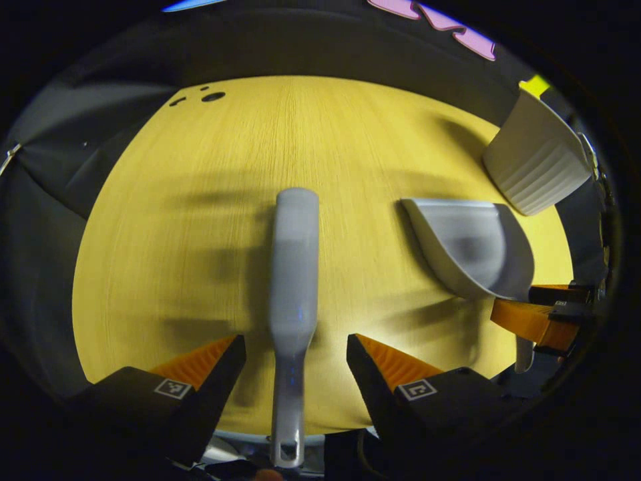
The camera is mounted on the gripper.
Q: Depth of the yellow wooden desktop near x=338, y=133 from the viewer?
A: The depth is 272 mm.
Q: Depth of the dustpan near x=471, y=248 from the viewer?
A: The depth is 223 mm.
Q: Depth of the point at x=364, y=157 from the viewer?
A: The depth is 260 mm.
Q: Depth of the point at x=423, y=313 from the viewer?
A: The depth is 184 mm.
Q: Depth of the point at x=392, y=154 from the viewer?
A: The depth is 273 mm.
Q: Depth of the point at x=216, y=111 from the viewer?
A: The depth is 265 mm.
